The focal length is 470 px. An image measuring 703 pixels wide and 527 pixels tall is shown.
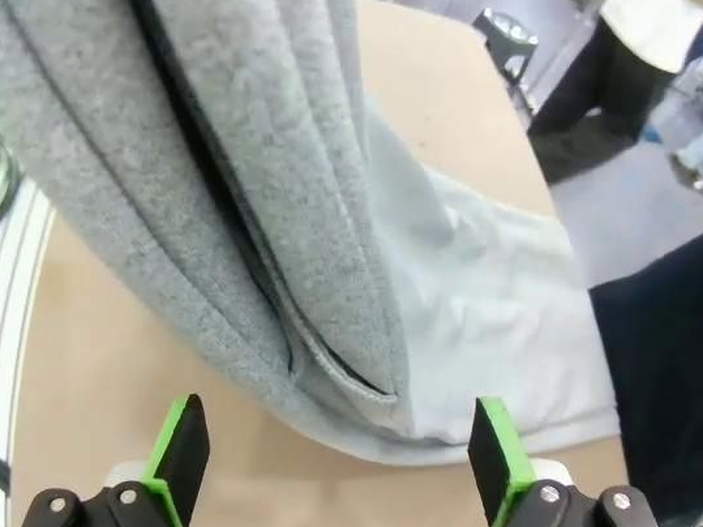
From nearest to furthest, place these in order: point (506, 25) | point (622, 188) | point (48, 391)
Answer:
point (48, 391), point (506, 25), point (622, 188)

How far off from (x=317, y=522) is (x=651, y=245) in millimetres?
2392

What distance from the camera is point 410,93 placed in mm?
622

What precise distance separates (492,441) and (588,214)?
222.7 cm

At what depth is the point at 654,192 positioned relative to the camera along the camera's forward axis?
237.7cm

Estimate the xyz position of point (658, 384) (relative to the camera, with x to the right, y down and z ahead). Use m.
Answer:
(0.341, 0.131, 0.434)

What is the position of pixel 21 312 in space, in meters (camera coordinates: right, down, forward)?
(-0.386, 0.055, 0.457)

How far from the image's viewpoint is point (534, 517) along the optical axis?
78mm

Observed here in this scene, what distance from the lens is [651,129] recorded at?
2.81 metres

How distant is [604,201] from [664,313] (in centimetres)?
195.1

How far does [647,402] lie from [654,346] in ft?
0.21

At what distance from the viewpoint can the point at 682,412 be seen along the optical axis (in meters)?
0.40

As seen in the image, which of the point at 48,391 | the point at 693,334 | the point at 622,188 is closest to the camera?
the point at 48,391

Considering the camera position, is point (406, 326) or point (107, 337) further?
point (406, 326)

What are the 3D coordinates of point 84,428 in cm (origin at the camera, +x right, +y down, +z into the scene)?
(-20.3, 12.5, 30.4)

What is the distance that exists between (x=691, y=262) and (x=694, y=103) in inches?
184.28

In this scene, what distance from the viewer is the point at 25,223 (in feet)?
1.69

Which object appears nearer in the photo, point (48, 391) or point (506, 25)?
point (48, 391)

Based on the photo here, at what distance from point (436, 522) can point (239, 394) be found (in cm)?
19.4

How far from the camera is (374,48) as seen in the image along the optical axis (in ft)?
2.17

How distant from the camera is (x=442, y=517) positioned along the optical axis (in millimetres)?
349

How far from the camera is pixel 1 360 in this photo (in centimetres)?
42.0
